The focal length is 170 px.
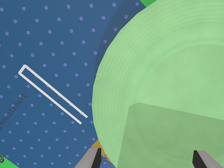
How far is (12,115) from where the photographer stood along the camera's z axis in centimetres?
23.7

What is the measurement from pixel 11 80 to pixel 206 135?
0.849 ft

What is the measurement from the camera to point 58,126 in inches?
9.13

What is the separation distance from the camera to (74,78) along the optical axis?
21.5 cm

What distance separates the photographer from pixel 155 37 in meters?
0.180

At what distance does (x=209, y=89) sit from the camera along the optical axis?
0.622ft

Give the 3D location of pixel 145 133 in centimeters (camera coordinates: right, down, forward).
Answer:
(4.4, 6.5, 21.3)

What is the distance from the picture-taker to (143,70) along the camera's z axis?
0.193 m

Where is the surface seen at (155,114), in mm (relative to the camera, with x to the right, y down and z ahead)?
(55, 38, 205)

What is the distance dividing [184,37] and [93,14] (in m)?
0.103

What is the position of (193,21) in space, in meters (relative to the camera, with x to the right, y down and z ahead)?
(0.086, -0.065, 0.172)

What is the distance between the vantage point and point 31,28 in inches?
8.21

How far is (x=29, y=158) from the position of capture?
249mm

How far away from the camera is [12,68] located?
0.730 ft
